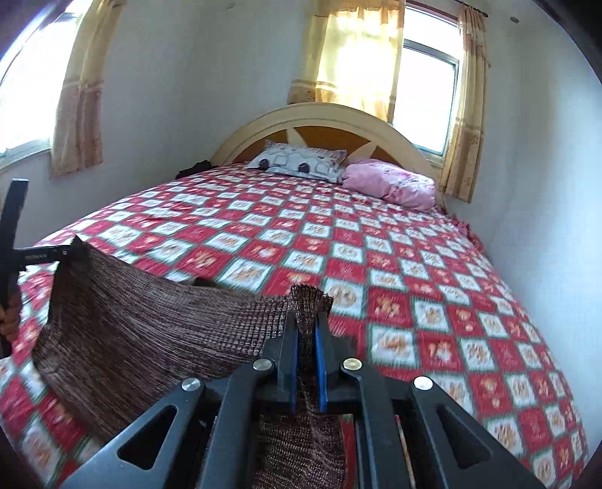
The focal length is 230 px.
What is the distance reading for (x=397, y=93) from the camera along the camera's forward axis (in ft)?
4.148

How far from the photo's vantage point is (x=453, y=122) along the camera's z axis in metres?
1.231

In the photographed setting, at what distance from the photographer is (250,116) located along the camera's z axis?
1585 mm

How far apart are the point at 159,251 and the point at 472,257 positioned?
1.021 meters

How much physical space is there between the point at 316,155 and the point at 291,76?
770 mm

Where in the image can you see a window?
[425, 90]

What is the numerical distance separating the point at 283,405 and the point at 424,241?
82.8 cm

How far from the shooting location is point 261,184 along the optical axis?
109.7 cm

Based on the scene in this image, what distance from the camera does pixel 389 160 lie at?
58.18 inches

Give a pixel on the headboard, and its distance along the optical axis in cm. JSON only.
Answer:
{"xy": [324, 120], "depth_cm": 145.8}

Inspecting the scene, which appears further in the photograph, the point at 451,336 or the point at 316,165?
the point at 316,165

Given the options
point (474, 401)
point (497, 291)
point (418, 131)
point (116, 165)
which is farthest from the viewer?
point (418, 131)

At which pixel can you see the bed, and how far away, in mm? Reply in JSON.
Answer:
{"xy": [376, 241], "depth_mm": 669}

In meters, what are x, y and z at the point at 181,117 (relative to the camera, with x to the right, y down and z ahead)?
(-1.137, -1.319, 1.645)

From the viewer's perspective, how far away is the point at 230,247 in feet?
1.642

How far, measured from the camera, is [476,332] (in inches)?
14.29

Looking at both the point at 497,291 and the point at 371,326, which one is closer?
the point at 371,326

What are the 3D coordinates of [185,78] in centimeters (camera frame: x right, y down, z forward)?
(-110.0, -167.4, 144.5)

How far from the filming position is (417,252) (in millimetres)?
659

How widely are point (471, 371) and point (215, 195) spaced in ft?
3.235
